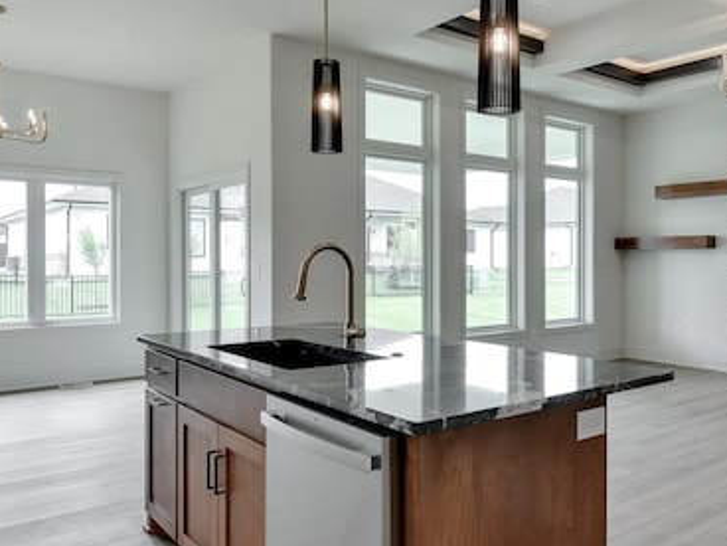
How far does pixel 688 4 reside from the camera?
4.68 meters

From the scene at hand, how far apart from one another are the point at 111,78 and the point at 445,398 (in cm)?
600

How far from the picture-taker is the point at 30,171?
6.56 meters

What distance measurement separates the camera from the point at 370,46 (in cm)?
550

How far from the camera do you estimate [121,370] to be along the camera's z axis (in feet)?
23.0

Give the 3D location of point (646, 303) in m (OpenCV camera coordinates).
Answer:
(3.35, 0.36, 7.76)

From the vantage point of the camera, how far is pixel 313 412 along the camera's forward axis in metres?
1.87

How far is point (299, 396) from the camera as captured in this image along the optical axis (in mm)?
1881

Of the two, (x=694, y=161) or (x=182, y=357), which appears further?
(x=694, y=161)

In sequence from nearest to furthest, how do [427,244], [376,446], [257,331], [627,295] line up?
[376,446] → [257,331] → [427,244] → [627,295]

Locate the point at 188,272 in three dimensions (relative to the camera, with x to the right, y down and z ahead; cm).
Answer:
(-170, -1, 690)

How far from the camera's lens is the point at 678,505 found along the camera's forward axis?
3296 millimetres

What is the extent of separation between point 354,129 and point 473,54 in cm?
118

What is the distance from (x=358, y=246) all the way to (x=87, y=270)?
292cm

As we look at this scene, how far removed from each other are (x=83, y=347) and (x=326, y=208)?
9.73ft

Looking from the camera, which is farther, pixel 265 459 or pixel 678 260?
pixel 678 260

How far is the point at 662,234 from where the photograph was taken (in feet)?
24.6

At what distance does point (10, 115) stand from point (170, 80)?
4.68ft

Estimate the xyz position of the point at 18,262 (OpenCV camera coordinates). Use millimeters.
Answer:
(-3165, -106, 6614)

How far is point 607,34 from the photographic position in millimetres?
5275

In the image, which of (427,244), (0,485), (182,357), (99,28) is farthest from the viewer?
(427,244)

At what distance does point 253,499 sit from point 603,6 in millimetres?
4596
